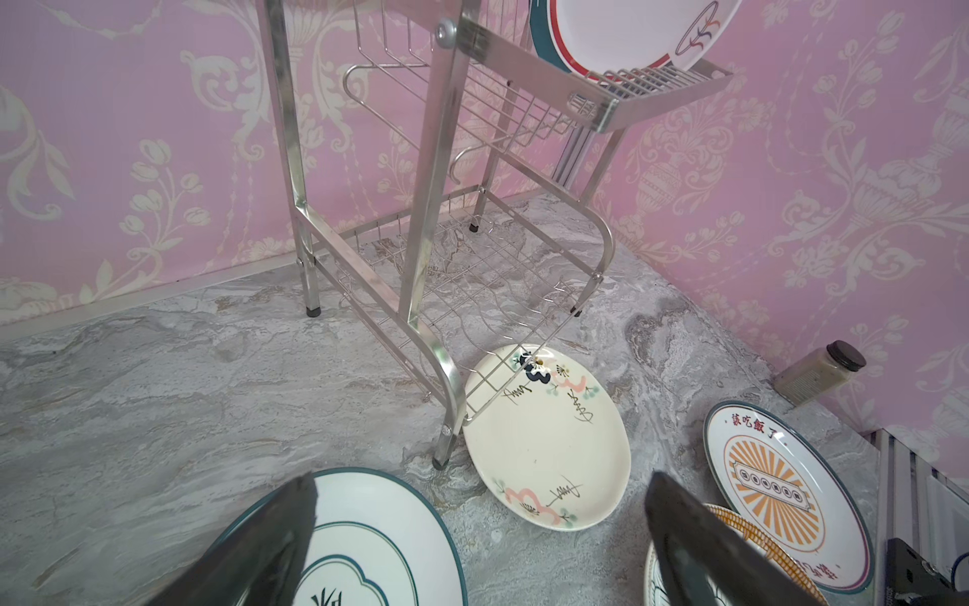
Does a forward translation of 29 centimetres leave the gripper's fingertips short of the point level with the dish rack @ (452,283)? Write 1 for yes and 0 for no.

1

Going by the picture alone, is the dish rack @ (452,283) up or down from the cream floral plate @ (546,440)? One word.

up

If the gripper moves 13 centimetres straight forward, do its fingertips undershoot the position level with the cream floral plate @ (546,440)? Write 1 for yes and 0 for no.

1

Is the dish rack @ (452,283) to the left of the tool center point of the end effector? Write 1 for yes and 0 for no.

1

